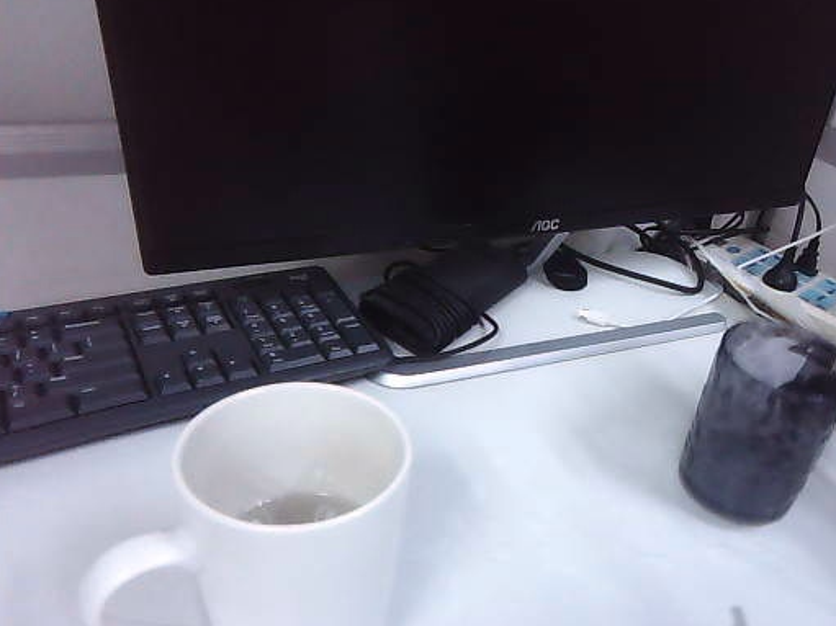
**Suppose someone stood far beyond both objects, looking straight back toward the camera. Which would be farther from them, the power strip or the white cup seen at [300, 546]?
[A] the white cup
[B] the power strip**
A

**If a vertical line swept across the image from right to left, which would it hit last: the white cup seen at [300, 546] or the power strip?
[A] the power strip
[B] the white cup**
B

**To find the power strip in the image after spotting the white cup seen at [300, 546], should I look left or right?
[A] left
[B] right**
B

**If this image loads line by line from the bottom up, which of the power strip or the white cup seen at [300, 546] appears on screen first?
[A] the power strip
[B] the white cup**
B

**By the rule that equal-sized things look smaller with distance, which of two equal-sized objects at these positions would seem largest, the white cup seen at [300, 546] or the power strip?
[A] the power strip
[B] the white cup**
B

